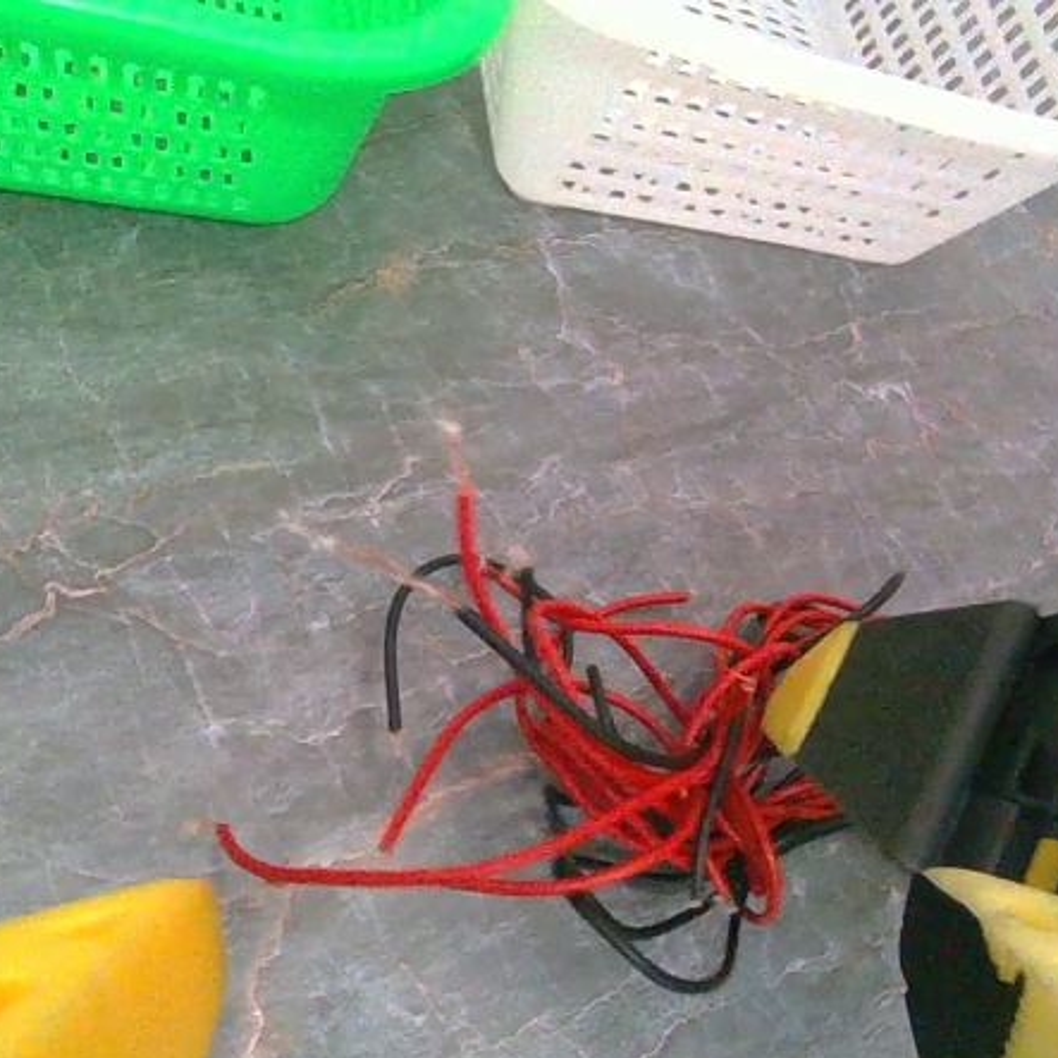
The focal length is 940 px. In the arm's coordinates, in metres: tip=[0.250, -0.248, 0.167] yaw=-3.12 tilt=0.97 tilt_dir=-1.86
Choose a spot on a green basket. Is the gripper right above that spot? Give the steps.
Green basket: pixel (218, 108)
Going straight down, the gripper lands at: (302, 986)
Error right in the image ~ -0.054 m
Error up in the image ~ 0.201 m
Image right, in the arm's axes = (cos(yaw), sin(yaw)) = (cos(-3.12), sin(-3.12)) = (-1.000, -0.022)
Image up, in the arm's axes = (-sin(yaw), cos(yaw)) = (0.022, -1.000)
Move = error right * image right + error up * image up = -0.054 * (-1.000, -0.022) + 0.201 * (0.022, -1.000) = (0.058, -0.200) m
Target = tip + move = (0.250, -0.248) + (0.058, -0.200) = (0.308, -0.448) m
Length of the move = sqrt(0.058**2 + (-0.200)**2) = 0.208 m
Lined up (within 0.02 m)? 0.208 >= 0.02, so no
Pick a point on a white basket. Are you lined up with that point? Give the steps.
White basket: pixel (860, 130)
Going straight down, the gripper lands at: (302, 986)
Error right in the image ~ 0.135 m
Error up in the image ~ 0.251 m
Image right, in the arm's axes = (cos(yaw), sin(yaw)) = (cos(-3.12), sin(-3.12)) = (-1.000, -0.022)
Image up, in the arm's axes = (-sin(yaw), cos(yaw)) = (0.022, -1.000)
Move = error right * image right + error up * image up = 0.135 * (-1.000, -0.022) + 0.251 * (0.022, -1.000) = (-0.129, -0.254) m
Target = tip + move = (0.250, -0.248) + (-0.129, -0.254) = (0.121, -0.502) m
Length of the move = sqrt((-0.129)**2 + (-0.254)**2) = 0.285 m
Lined up (within 0.02 m)? 0.285 >= 0.02, so no
